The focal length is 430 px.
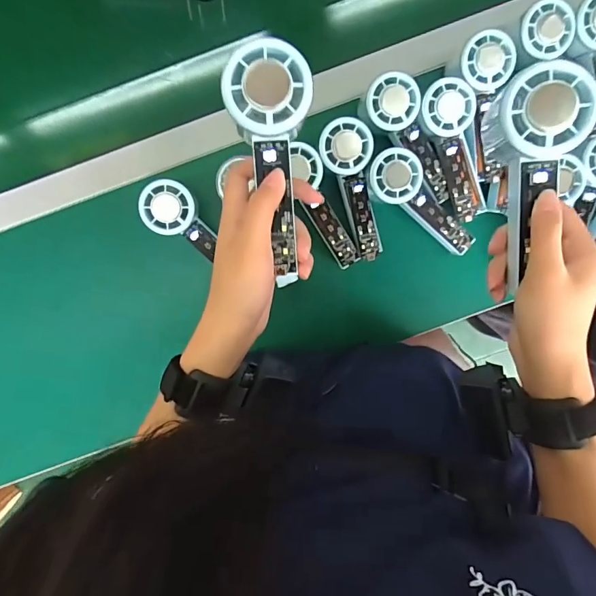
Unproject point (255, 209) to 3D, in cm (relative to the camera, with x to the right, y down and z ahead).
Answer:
(-2.8, -5.9, 28.2)

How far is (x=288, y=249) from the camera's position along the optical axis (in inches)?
12.03

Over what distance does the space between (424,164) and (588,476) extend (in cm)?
33.4

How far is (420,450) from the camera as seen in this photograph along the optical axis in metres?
0.33

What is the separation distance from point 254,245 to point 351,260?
227 millimetres

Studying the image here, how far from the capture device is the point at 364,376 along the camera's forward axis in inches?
15.21

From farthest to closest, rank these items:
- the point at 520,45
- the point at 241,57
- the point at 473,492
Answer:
1. the point at 520,45
2. the point at 473,492
3. the point at 241,57

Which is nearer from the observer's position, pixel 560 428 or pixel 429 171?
pixel 560 428

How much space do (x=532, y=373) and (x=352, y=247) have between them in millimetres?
244

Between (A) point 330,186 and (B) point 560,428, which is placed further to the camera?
(A) point 330,186

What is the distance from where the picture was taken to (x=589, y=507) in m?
0.28

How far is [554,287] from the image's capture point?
282mm

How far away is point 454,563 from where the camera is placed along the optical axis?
0.20m

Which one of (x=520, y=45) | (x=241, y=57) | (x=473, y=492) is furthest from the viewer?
(x=520, y=45)

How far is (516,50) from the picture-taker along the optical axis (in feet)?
1.46

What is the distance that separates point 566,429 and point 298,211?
326 millimetres

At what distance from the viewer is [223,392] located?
304 mm

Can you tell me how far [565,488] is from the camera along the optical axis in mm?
290

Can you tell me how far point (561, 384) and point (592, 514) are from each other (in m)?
0.08

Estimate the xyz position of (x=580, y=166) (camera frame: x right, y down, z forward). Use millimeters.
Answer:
(304, -142, 458)

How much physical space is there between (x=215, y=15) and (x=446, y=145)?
1.103ft

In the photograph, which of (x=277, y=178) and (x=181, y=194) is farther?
(x=181, y=194)

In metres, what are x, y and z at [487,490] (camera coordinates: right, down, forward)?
(0.139, 0.141, 0.312)
